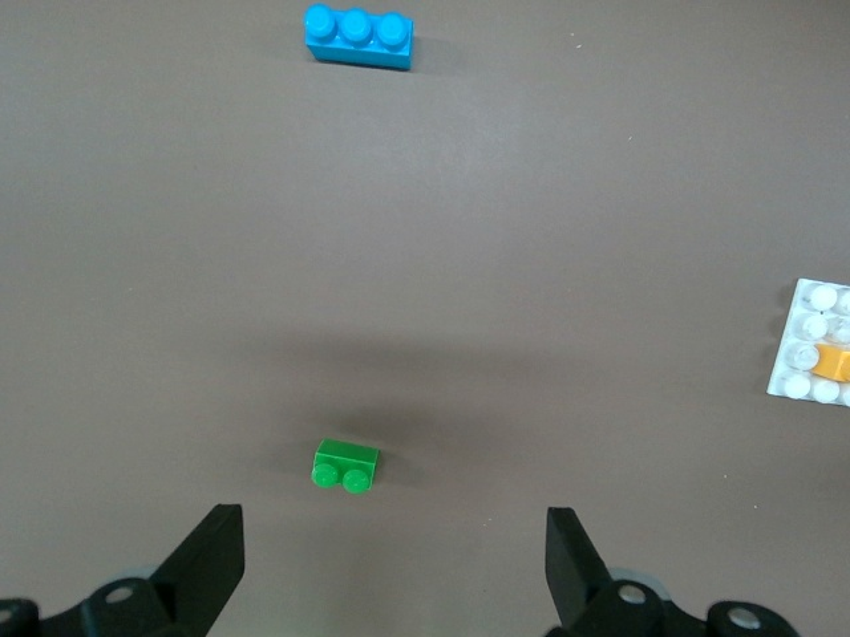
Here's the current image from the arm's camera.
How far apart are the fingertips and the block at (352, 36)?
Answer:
Roughly 42.5 centimetres
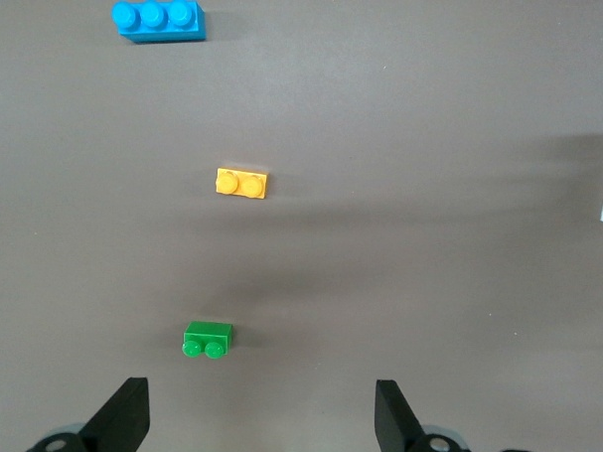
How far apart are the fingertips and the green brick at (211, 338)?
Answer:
Roughly 40.4 centimetres
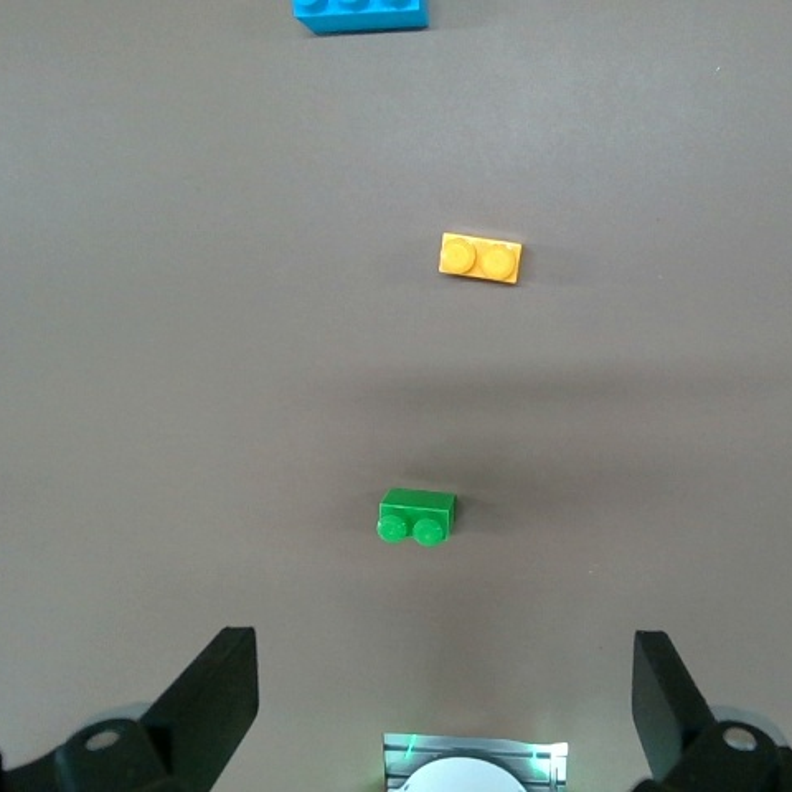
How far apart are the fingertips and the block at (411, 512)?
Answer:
Roughly 40.5 centimetres
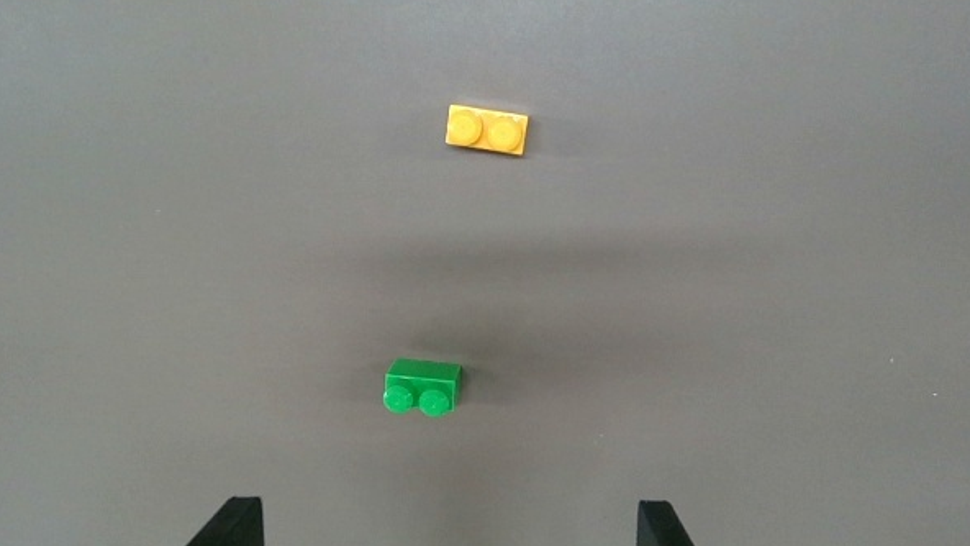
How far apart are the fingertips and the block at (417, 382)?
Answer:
Roughly 40.3 centimetres
